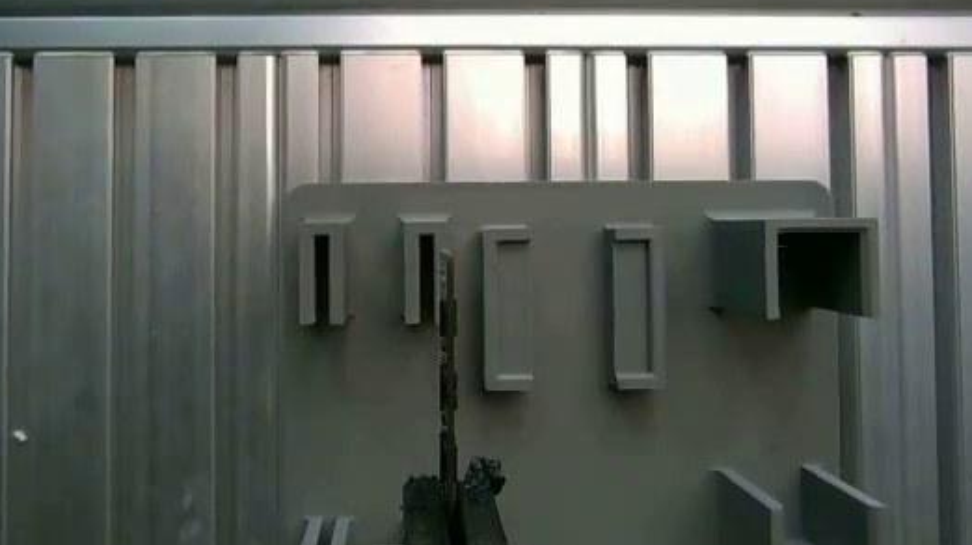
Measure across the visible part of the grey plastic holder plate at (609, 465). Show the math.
Real size ≈ 20.9 cm
Edge pixels: (281, 375), (836, 372)
Size in pixels = √((836 − 281)² + (375 − 372)²) = 555 px
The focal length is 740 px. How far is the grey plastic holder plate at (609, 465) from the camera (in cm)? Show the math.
Distance from the camera = focal length × real size / size in pixels = 740 × 20.9 / 555 = 27.9 cm
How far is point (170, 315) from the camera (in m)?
0.279
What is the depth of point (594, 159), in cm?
28.3
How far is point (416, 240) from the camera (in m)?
0.257
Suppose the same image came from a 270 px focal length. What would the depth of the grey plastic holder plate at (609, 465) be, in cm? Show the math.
Distance from the camera = focal length × real size / size in pixels = 270 × 20.9 / 555 = 10.2 cm
